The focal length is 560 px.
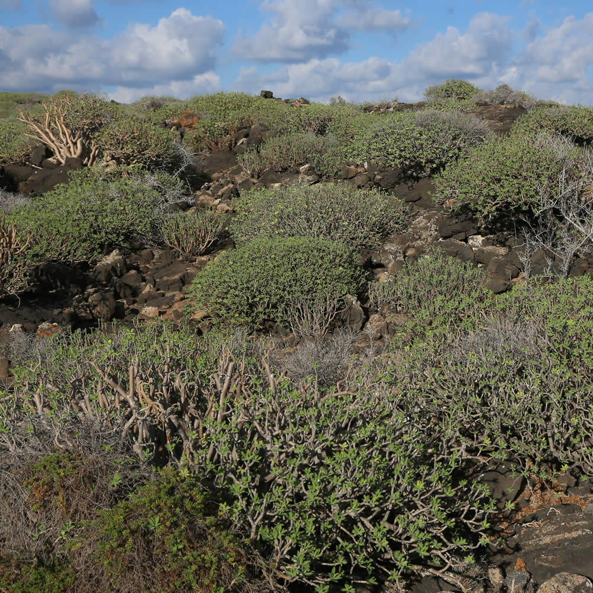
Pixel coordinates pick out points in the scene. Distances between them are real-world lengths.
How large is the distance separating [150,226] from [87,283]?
1952mm

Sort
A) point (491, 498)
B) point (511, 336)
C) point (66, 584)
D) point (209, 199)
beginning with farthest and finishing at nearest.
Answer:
point (209, 199), point (511, 336), point (491, 498), point (66, 584)

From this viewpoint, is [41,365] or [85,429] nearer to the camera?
[85,429]

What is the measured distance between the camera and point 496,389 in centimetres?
403

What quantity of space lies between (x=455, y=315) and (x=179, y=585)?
4.15 metres

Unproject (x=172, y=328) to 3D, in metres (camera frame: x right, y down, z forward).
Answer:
(-1.37, 0.36, 6.19)

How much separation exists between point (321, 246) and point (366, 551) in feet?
15.7

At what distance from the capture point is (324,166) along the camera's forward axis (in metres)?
12.8

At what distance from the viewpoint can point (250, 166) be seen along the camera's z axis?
13539mm

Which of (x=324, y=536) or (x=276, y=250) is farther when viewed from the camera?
(x=276, y=250)

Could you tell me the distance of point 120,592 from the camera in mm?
2426

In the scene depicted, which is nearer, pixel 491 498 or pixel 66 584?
pixel 66 584

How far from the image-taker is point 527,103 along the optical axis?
66.4 feet

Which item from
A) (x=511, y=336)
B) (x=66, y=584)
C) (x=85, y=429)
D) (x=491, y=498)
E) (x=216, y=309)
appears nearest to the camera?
(x=66, y=584)

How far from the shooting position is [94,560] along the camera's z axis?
247 cm

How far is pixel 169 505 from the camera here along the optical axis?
8.59 feet

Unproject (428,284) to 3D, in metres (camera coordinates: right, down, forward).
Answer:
(1.60, -0.14, 6.80)

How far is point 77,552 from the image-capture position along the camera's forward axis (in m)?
2.54

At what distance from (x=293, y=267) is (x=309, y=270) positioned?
255mm

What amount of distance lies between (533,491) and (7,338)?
5.56m

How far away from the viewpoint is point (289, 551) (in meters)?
2.86

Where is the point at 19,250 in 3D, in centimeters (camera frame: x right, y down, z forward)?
(-371, -62, 752)

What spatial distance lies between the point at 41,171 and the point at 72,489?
12065mm
